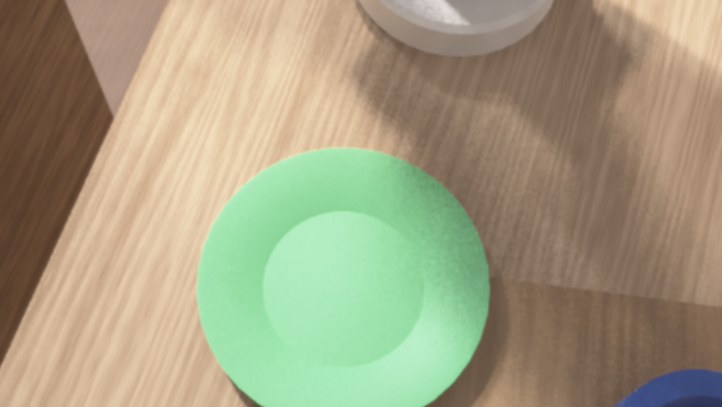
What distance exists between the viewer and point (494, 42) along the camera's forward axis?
640mm

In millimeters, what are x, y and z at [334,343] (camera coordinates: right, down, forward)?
(-14, 75, 584)

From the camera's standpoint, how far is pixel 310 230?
0.61 meters

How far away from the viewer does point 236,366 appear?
1.861ft

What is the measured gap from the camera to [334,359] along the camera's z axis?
1.906ft

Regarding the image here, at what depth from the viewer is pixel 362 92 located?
64.3cm

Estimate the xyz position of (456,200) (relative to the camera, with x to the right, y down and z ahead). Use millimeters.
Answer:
(53, -2, 603)

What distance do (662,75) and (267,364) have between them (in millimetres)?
296

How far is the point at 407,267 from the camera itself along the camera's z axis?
600 millimetres

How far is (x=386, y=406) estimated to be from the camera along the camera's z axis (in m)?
0.56

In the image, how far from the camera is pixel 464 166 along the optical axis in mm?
628

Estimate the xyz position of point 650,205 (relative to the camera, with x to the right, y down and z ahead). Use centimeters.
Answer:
(16.8, 0.1, 62.4)

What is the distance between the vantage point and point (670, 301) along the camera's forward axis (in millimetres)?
603
